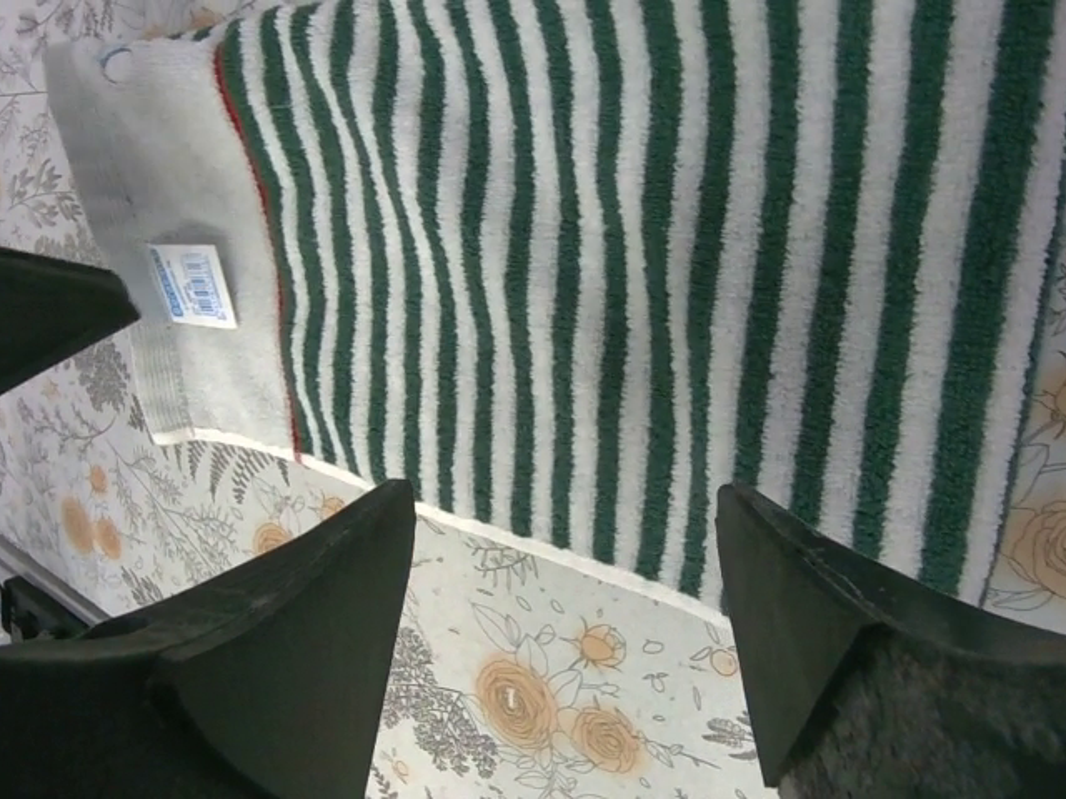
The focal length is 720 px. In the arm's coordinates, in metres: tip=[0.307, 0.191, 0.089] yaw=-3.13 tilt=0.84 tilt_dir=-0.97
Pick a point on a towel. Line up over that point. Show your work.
Towel: pixel (647, 232)
Where the gripper would land: (696, 423)
Error right in the picture ≈ -0.014 m
Error up in the picture ≈ 0.053 m
Picture right, in the arm's axes = (cos(yaw), sin(yaw)) = (cos(-3.13), sin(-3.13)) = (-1.000, -0.012)
Picture up, in the arm's axes = (-sin(yaw), cos(yaw)) = (0.012, -1.000)
Move = error right × picture right + error up × picture up = -0.014 × (-1.000, -0.012) + 0.053 × (0.012, -1.000) = (0.015, -0.053) m
New position = tip + move = (0.307, 0.191) + (0.015, -0.053) = (0.322, 0.138) m
Length of the move = √(0.015² + (-0.053)²) = 0.055 m
Lined up already (within 0.02 m)? 0.055 ≥ 0.02, so no
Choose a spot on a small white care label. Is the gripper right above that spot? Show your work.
Small white care label: pixel (185, 262)
Where the gripper would land: (696, 423)
Error right in the picture ≈ -0.221 m
Error up in the picture ≈ 0.044 m
Picture right, in the arm's axes = (cos(yaw), sin(yaw)) = (cos(-3.13), sin(-3.13)) = (-1.000, -0.012)
Picture up, in the arm's axes = (-sin(yaw), cos(yaw)) = (0.012, -1.000)
Move = error right × picture right + error up × picture up = -0.221 × (-1.000, -0.012) + 0.044 × (0.012, -1.000) = (0.222, -0.041) m
New position = tip + move = (0.307, 0.191) + (0.222, -0.041) = (0.529, 0.150) m
Length of the move = √(0.222² + (-0.041)²) = 0.226 m
Lined up (within 0.02 m)? 0.226 ≥ 0.02, so no
